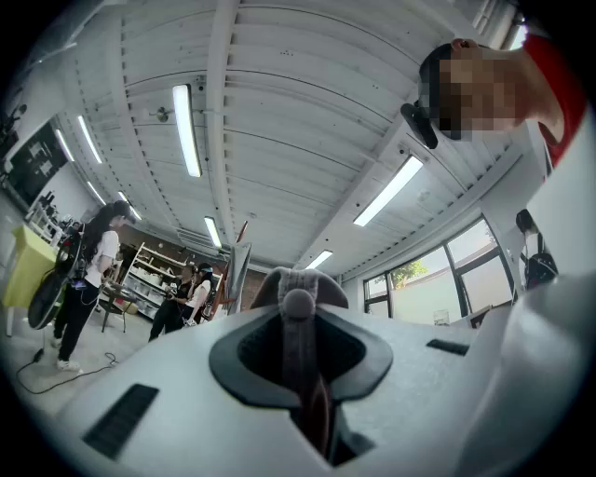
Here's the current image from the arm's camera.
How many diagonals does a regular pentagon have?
A regular pentagon has five diagonals.

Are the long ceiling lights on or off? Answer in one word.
On

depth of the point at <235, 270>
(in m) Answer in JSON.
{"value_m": 0.79}

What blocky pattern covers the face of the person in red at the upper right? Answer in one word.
Pixelation

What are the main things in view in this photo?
People, ceiling lights, windows, shelves, a cable, part of the gripper

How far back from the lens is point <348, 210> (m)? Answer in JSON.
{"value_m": 2.30}

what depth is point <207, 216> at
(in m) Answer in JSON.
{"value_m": 2.42}

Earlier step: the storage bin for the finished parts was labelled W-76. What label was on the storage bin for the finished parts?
The storage bin was labelled W-76.

